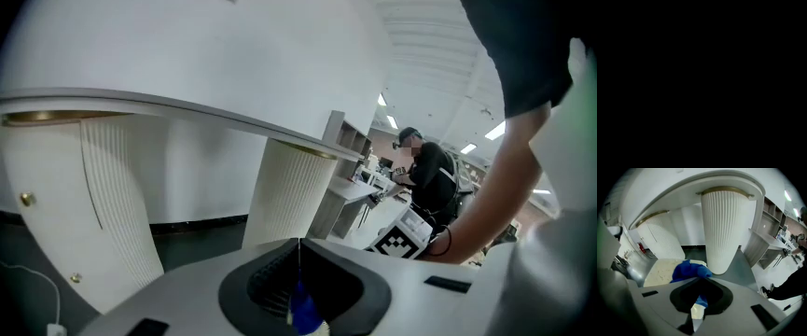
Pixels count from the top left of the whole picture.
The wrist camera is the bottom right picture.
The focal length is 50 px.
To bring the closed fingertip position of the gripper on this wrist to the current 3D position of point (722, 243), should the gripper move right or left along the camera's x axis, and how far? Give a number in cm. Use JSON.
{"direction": "right", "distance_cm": 12.7}

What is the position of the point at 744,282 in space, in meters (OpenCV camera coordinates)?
(0.524, 0.371, 0.441)

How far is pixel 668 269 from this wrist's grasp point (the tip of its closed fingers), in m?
0.20

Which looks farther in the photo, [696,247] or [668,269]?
[696,247]

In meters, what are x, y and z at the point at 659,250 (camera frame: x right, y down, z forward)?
(-0.467, -0.025, 0.446)

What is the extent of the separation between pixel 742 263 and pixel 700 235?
2.684 feet

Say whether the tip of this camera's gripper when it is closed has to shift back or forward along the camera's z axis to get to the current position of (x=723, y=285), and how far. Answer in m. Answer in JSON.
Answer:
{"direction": "back", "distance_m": 0.041}

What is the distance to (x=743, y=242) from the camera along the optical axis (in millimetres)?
734

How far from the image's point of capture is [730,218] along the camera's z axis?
0.18 m

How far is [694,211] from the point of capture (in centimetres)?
54.9

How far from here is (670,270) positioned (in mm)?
213

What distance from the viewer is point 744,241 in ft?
2.34

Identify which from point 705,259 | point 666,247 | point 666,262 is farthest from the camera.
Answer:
point 705,259

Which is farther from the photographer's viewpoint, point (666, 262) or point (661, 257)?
point (661, 257)

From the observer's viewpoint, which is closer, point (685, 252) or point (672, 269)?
point (672, 269)

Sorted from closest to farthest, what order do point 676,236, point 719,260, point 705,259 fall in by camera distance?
point 719,260 < point 676,236 < point 705,259

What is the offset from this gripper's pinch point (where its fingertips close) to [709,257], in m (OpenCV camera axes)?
(0.080, -0.007, 0.344)

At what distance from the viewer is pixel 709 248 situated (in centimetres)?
38.8

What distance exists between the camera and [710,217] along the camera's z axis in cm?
21.7

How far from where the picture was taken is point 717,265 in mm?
450

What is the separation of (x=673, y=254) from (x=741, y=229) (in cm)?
70.8

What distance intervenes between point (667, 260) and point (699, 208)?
0.70 meters

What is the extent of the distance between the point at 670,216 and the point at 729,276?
3.926 ft

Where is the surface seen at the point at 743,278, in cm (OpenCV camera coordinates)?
(52.7, 33.2, 47.5)

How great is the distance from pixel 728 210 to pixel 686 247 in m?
0.98

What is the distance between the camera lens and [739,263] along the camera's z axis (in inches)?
24.98

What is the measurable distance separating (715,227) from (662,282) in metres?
0.38
